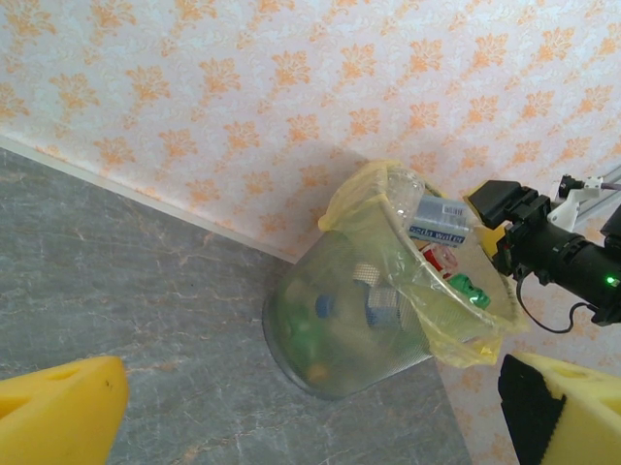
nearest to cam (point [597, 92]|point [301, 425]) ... point [301, 425]
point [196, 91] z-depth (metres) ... 0.52
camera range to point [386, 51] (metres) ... 0.52
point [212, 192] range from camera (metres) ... 0.64
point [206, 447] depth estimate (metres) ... 0.42
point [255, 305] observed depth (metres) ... 0.60
